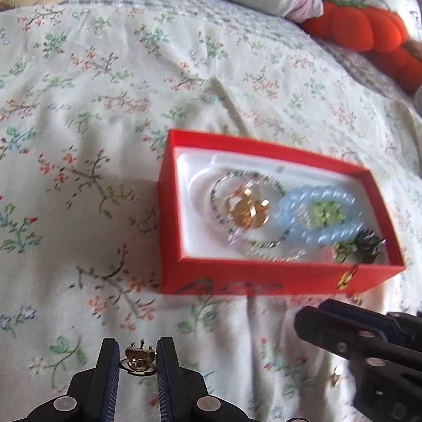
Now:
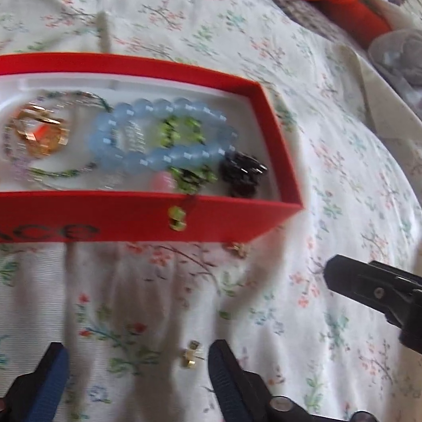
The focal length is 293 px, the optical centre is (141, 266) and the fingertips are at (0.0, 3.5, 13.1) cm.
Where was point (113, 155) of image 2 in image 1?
[299, 232]
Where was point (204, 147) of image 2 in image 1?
[347, 226]
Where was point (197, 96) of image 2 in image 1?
[331, 180]
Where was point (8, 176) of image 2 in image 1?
[223, 243]
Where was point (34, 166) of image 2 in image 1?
[250, 238]
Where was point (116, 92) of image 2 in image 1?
[282, 176]
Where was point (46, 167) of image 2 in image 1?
[256, 239]
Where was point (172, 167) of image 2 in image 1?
[334, 242]
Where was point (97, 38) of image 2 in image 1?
[225, 109]
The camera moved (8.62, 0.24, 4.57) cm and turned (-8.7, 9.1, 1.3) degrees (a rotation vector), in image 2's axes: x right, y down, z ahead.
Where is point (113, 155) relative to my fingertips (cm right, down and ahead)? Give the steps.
Match in image 1: (299, 232)
Lens distortion: too large to triangulate
Estimated depth ≈ 13.3 cm
Right of the camera ≈ -1.3 cm
Down from the camera ≈ -5.3 cm
Offset = (right, down, depth) - fingertips = (-1.3, -5.3, 13.3) - (0.0, 3.5, 13.1) = (-1.3, -8.8, 0.2) cm
Between the fingers? no
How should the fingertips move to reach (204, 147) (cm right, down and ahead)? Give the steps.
Match in image 1: (347, 226)
Lens distortion: too large to triangulate
Estimated depth ≈ 14.2 cm
Right of the camera ≈ 3.3 cm
Down from the camera ≈ -6.2 cm
Offset = (right, down, depth) - fingertips = (3.3, -6.2, 14.2) - (0.0, 3.5, 13.1) = (3.3, -9.7, 1.1) cm
Between the fingers? no
